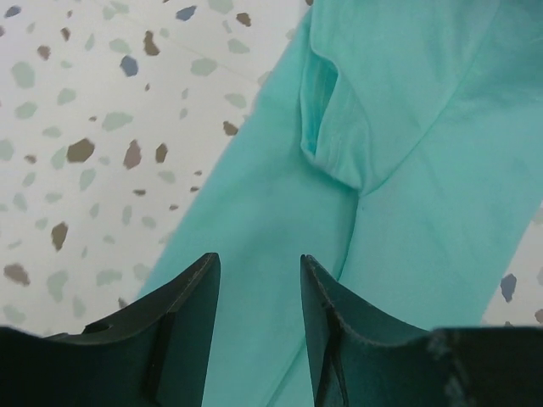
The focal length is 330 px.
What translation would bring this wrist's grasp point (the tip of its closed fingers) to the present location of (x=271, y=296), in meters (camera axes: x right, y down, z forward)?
(0.005, 0.039, 0.084)

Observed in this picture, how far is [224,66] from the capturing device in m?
0.239

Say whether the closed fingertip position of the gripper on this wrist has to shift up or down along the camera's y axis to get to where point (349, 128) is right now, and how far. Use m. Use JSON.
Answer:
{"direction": "up", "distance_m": 0.078}

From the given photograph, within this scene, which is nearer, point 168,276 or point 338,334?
point 338,334

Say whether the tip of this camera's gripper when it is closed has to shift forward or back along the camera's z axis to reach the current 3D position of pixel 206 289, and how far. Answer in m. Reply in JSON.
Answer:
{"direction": "back", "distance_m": 0.032}

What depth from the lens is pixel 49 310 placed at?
23.1 centimetres

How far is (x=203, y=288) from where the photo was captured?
111 mm

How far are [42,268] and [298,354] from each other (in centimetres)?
19.0

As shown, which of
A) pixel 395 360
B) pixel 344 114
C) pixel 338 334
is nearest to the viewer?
pixel 395 360

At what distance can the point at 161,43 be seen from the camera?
23.9 centimetres

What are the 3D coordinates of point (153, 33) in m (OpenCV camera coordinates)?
(-0.090, -0.126, 0.239)

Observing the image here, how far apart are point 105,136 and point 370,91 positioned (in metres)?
0.194

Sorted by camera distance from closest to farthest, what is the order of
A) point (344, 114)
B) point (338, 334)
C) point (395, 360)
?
point (395, 360)
point (338, 334)
point (344, 114)

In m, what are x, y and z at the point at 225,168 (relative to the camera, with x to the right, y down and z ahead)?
(-0.037, -0.027, 0.235)

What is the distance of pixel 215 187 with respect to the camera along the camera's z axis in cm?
23.4

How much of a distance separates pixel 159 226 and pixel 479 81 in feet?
0.836

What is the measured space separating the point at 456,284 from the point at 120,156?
257 mm

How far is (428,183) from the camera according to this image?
236mm

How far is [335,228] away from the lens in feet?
0.769

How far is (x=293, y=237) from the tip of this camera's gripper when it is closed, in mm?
88

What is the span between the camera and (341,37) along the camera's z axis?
23.8cm

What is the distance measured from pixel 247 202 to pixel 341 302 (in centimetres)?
15.2

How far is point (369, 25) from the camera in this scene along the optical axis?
0.240 m

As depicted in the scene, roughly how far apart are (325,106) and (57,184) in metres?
0.199

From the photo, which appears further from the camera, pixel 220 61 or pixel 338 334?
pixel 220 61

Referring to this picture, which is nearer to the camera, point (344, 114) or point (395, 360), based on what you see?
point (395, 360)

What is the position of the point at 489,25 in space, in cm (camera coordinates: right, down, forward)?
(15.7, -13.4, 24.1)
